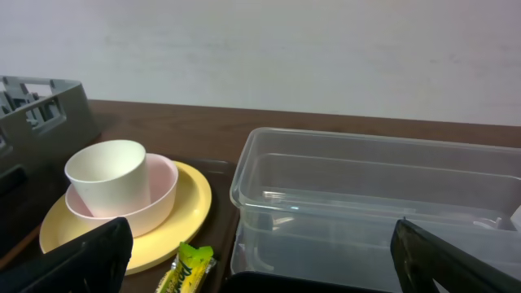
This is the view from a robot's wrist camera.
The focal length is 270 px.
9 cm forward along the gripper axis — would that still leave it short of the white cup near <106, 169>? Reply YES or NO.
YES
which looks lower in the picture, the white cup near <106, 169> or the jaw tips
the jaw tips
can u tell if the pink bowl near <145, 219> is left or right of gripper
left
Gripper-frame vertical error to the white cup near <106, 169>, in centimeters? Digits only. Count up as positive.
-7.4
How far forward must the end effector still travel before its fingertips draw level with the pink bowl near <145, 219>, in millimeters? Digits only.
150
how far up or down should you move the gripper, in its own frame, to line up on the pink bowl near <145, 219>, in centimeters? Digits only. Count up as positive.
-11.7
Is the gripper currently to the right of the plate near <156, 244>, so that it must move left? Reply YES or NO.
YES
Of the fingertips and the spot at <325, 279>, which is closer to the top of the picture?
the fingertips
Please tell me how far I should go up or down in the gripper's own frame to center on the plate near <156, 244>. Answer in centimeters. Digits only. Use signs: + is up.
-14.4
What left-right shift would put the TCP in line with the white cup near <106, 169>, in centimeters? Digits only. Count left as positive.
16.9
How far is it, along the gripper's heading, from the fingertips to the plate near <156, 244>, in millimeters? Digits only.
142
